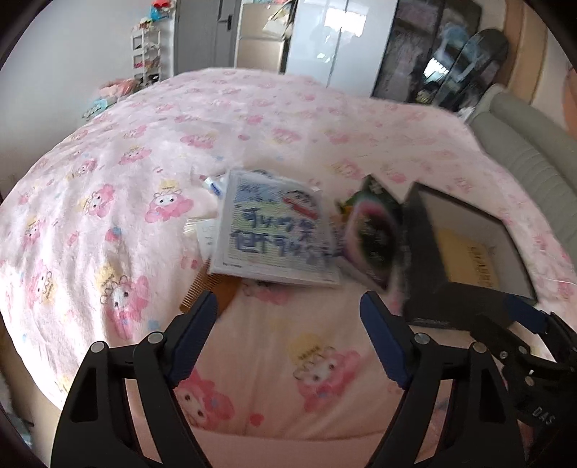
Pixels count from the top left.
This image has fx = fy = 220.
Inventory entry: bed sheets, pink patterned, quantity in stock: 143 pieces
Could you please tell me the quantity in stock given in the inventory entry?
143 pieces
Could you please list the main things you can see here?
I can see a bed with a pink patterned sheet, an open black box, a clear plastic package, a few other small items and black gripper fingers.
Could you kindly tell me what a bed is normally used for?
A bed is normally used for sleeping or resting.
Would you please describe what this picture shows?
Black gripper fingers reach over a bed with a pink cartoon-patterned sheet, where an open black box and several other items are lying, with a mirrored wardrobe behind.
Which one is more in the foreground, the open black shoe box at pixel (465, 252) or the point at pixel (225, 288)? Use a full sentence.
Of the open black shoe box at pixel (465, 252) and the point at pixel (225, 288), the one in front from the camera's view is the point at pixel (225, 288).
